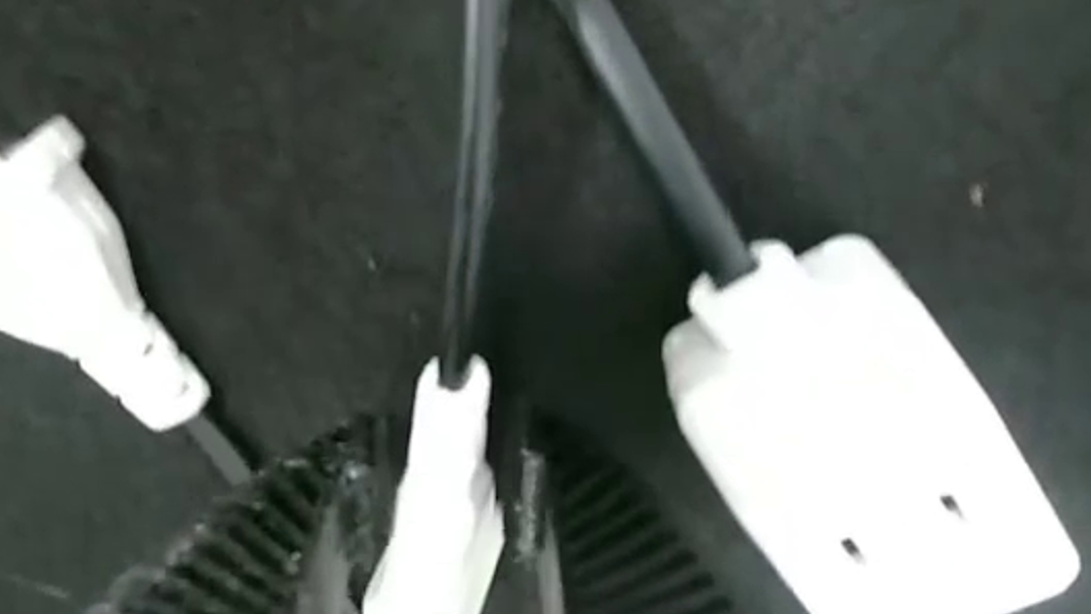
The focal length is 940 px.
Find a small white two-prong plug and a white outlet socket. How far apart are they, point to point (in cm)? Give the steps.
Small white two-prong plug: pixel (437, 530), depth ≈ 11.5 cm
White outlet socket: pixel (866, 447), depth ≈ 10.3 cm
Offset in the image plane ≈ 4.9 cm
Depth offset = 11.5 − 10.3 = 1.2 cm
Total distance = √(offset in the image plane² + depth offset²) = √(4.9² + 1.2²) = 5.0 cm
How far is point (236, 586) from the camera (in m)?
0.097
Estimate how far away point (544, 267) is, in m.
0.112
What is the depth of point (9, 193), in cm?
10.2
